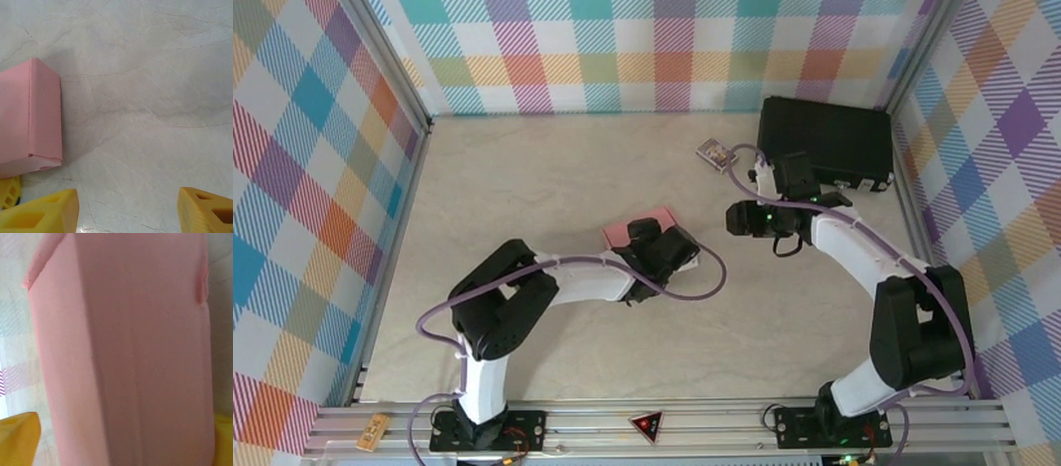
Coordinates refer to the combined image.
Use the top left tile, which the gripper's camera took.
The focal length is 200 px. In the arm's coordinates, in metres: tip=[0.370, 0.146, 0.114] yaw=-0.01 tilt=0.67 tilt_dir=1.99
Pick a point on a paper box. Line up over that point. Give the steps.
Paper box: pixel (9, 123)
Spot straight below the gripper: (161, 175)
Offset right in the image ≈ -0.136 m
Offset up in the image ≈ 0.051 m
Image right, in the arm's axes = (cos(yaw), sin(yaw)) = (cos(-0.01), sin(-0.01)) = (1.000, -0.010)
Image up, in the arm's axes = (-sin(yaw), cos(yaw)) = (0.010, 1.000)
Move = offset right × image right + offset up × image up = -0.136 × (1.000, -0.010) + 0.051 × (0.010, 1.000) = (-0.135, 0.052) m
Goal = tip + move = (0.370, 0.146) + (-0.135, 0.052) = (0.235, 0.198) m
Length of the move = √((-0.135)² + 0.052²) = 0.145 m
Lined up before moving (within 0.02 m)? 0.145 ≥ 0.02, so no
